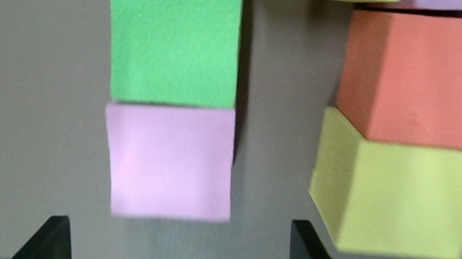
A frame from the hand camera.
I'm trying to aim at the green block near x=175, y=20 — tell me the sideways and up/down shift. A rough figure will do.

0 centimetres to the left, 10 centimetres up

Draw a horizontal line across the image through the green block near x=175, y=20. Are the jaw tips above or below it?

below

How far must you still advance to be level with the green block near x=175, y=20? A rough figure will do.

1 centimetre

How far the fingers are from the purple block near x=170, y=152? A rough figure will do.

4 centimetres

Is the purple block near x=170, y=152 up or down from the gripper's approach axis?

up

